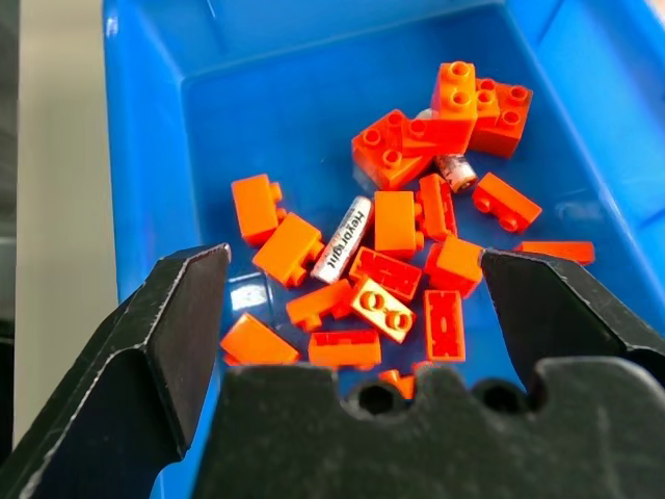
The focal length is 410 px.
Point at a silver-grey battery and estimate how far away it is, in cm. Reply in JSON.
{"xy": [345, 241], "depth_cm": 18.6}
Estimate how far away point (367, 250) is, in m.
0.184
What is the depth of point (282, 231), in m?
0.188
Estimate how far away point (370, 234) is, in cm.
19.8
